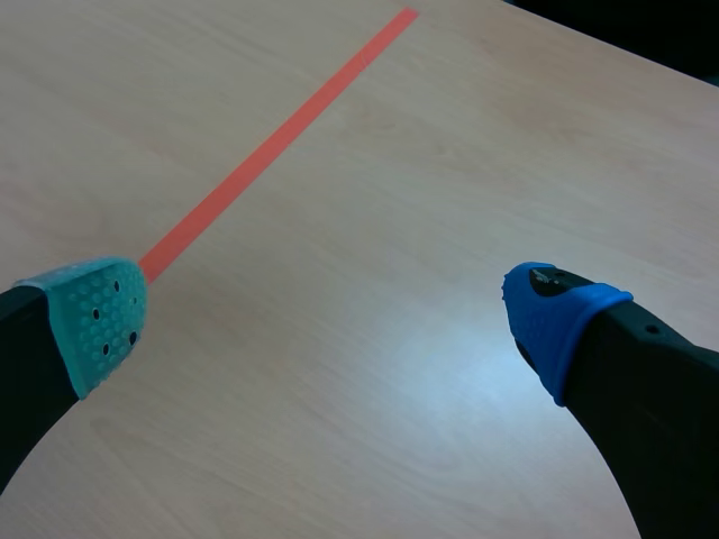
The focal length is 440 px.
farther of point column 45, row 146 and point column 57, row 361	point column 45, row 146
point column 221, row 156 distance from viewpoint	381 mm
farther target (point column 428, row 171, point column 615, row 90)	point column 615, row 90
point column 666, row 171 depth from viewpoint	437 mm
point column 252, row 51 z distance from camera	458 mm
